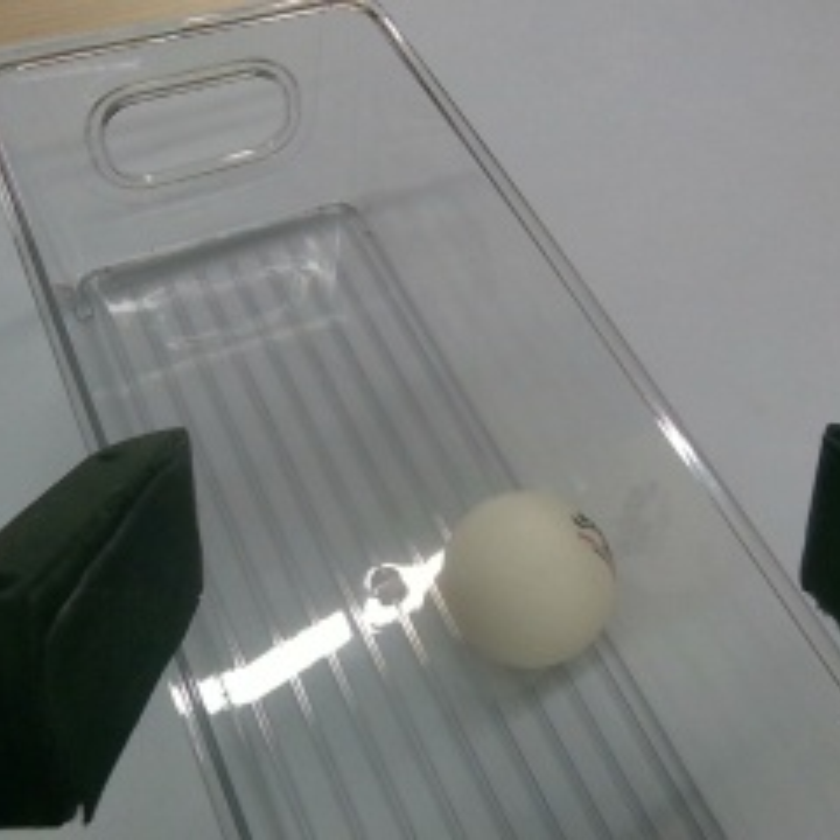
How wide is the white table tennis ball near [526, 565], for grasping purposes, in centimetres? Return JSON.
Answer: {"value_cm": 3.8}
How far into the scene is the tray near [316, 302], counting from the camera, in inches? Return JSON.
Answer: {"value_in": 9.2}
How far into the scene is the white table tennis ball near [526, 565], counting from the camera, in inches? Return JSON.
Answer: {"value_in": 6.5}
